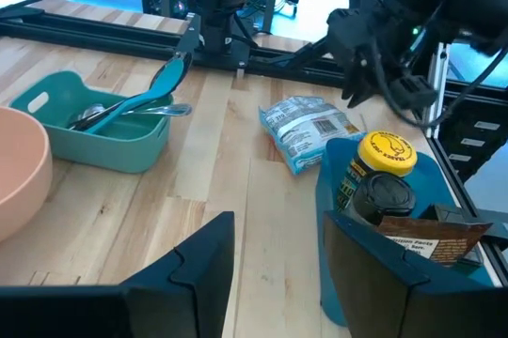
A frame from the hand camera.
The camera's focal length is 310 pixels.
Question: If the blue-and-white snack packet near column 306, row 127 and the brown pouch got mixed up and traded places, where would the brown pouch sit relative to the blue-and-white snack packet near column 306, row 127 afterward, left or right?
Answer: left

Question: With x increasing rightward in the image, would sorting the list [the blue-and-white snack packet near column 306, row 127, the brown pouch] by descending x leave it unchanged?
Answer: no

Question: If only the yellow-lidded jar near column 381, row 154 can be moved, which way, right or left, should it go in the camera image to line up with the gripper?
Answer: left

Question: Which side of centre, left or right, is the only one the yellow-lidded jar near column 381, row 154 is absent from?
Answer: left

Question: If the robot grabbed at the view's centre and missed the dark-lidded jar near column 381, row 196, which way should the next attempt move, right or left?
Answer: right

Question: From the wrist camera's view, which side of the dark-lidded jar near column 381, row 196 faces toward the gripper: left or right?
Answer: left

